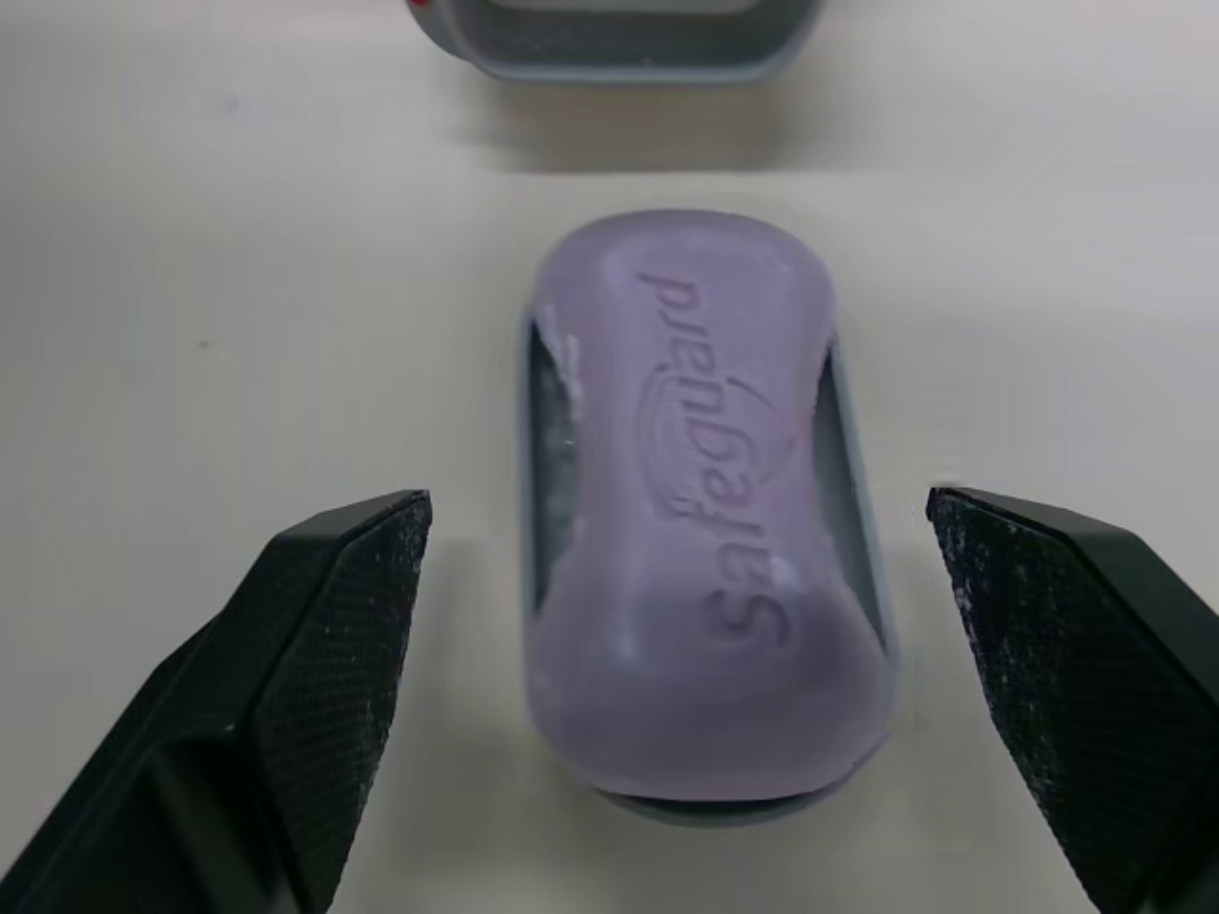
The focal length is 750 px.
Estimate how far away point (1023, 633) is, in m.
0.080
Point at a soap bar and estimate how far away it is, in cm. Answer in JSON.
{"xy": [701, 551], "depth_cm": 9.1}
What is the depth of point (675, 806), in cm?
9.7
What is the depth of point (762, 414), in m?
0.101
